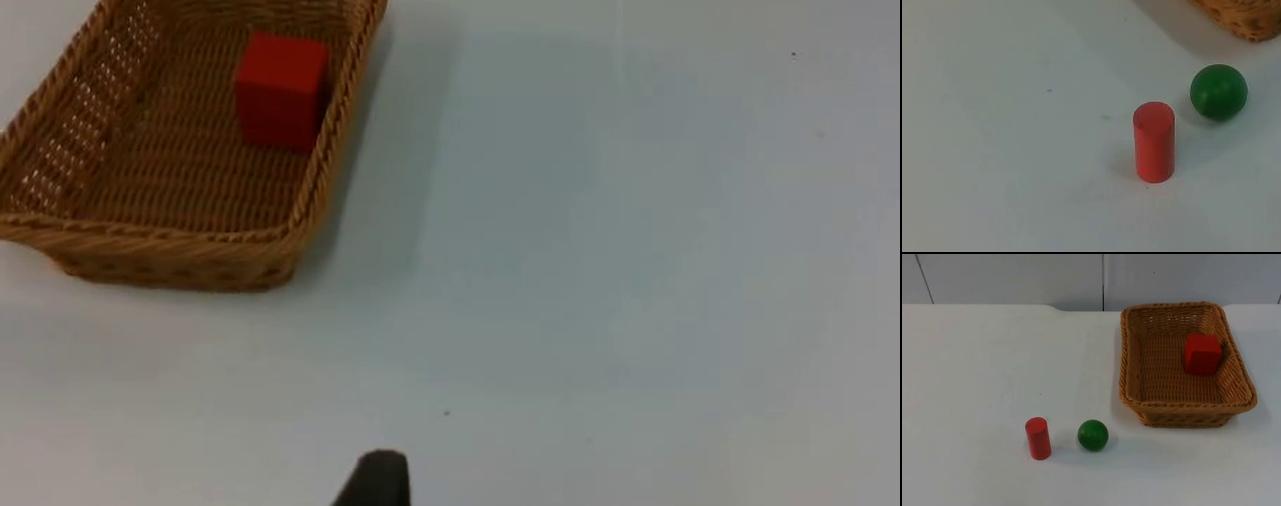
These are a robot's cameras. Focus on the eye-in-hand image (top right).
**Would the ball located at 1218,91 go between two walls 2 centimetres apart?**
no

